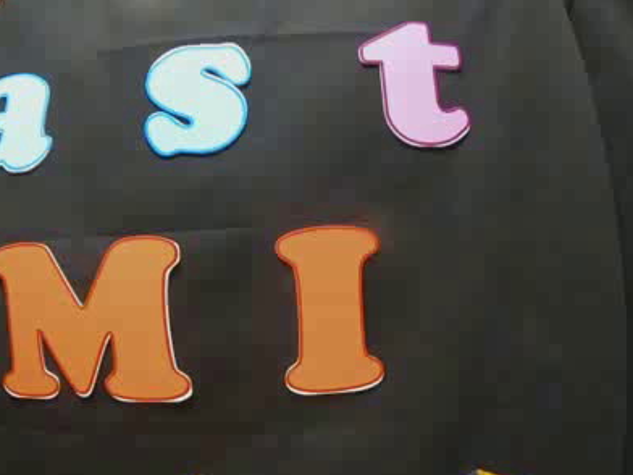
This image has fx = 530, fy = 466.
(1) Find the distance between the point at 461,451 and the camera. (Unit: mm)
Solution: 820
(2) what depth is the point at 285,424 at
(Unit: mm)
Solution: 808
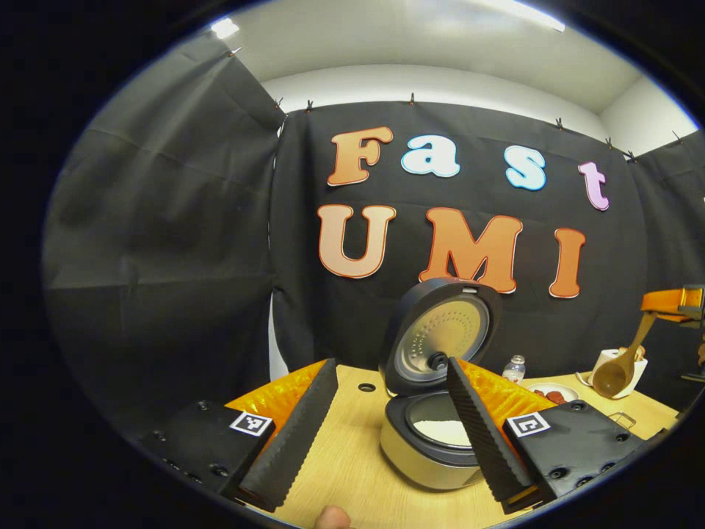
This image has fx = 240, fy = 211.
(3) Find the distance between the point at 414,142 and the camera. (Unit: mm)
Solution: 829
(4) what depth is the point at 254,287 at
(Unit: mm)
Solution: 904
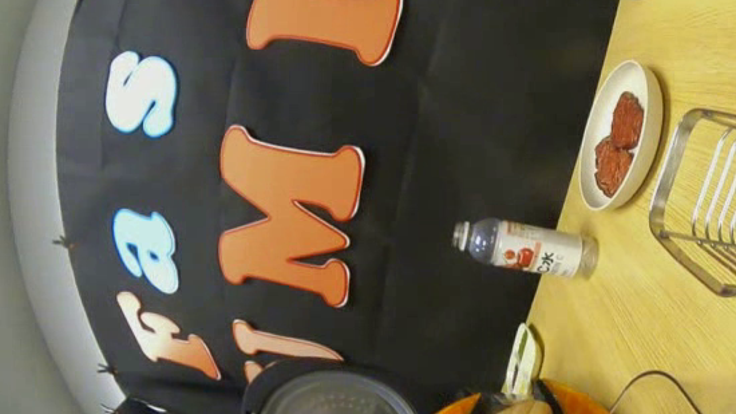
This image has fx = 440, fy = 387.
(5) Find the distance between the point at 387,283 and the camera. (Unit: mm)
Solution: 852
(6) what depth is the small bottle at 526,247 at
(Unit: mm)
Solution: 500
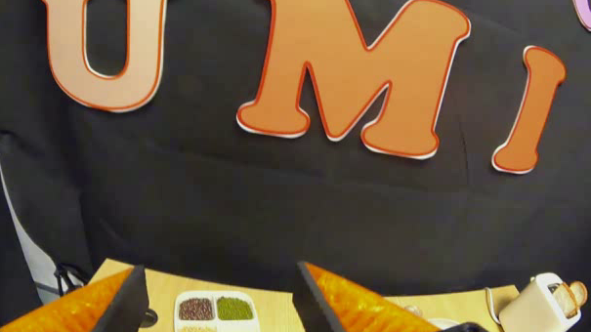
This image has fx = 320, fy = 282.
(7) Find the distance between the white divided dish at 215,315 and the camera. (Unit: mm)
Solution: 516
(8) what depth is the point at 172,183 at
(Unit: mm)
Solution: 568
